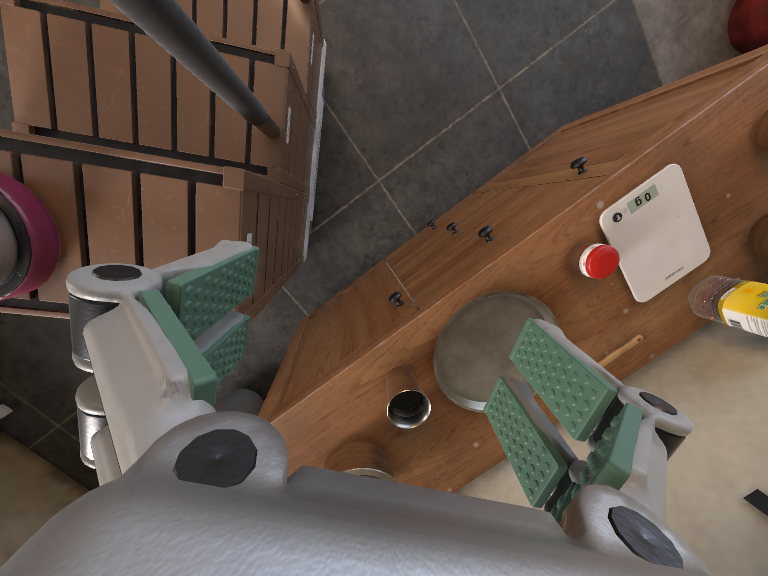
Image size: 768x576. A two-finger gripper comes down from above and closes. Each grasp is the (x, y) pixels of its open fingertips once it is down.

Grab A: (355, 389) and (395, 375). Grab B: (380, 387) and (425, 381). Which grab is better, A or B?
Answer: B

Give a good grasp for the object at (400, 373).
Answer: [[382, 392], [422, 378]]

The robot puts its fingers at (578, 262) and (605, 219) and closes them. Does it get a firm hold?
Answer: No

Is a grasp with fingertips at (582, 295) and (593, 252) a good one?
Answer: No

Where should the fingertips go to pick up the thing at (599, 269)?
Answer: [[583, 280], [599, 237]]

